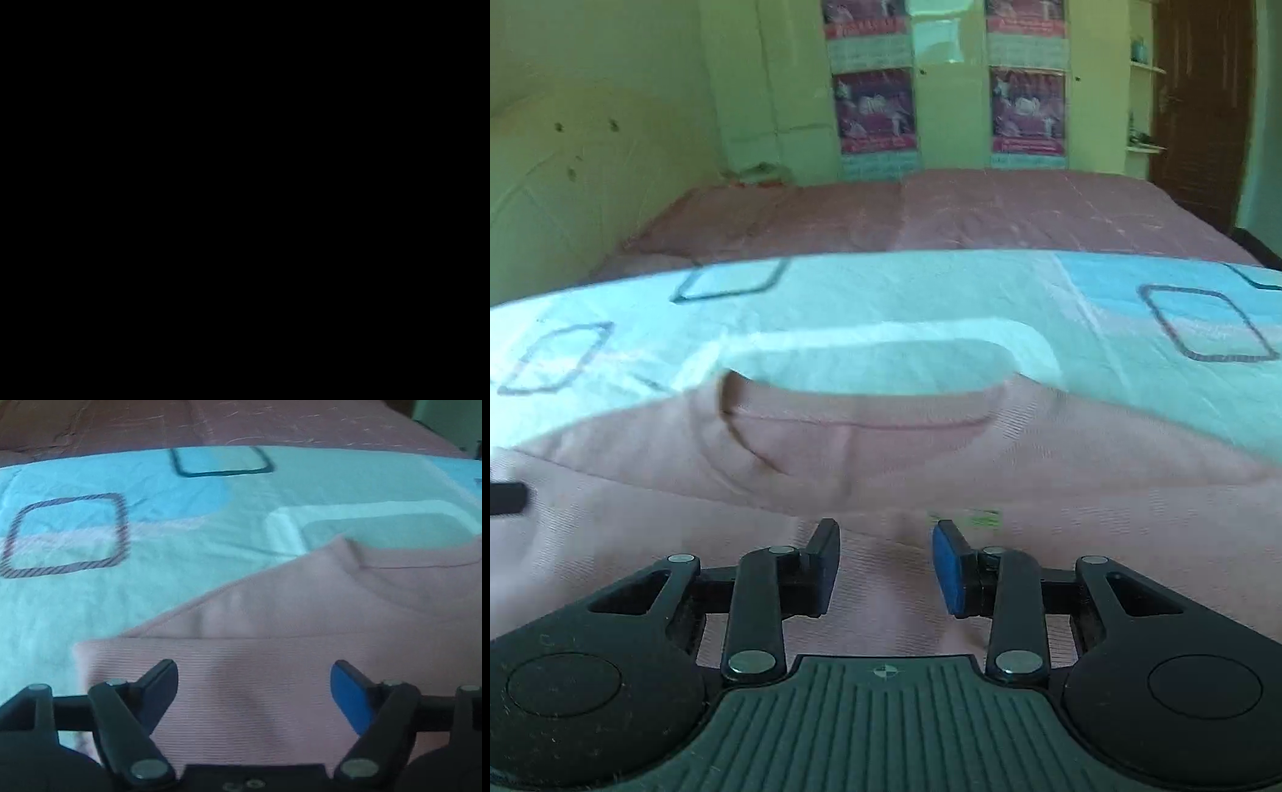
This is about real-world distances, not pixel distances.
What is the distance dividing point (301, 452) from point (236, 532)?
0.183 m

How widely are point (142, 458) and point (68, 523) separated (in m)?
0.131

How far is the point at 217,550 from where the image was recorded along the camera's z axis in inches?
10.22

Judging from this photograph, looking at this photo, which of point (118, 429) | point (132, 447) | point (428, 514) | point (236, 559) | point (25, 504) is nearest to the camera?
point (236, 559)

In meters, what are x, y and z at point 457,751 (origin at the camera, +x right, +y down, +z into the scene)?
(0.044, 0.033, 0.058)

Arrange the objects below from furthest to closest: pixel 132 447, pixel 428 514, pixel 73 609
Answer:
1. pixel 132 447
2. pixel 428 514
3. pixel 73 609

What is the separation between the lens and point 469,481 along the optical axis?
1.344 ft

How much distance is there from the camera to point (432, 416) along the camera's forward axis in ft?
9.068

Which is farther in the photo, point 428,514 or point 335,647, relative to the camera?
point 428,514

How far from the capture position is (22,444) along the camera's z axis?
0.969 m

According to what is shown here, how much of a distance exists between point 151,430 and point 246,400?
416 mm

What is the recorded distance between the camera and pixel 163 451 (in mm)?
372

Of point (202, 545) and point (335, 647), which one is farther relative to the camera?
point (202, 545)

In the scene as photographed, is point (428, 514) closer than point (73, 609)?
No

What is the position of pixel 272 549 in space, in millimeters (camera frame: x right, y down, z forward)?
(23, -35, 266)

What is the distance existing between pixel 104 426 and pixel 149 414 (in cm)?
19.7

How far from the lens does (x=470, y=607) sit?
23.6cm

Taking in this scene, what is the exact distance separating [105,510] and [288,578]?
167 millimetres

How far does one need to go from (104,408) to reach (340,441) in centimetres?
100.1

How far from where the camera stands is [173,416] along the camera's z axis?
123.1 cm

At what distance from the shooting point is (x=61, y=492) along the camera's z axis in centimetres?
30.0

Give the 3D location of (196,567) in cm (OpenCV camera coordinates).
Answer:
(-3.1, -2.0, 24.6)

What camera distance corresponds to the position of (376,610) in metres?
0.225
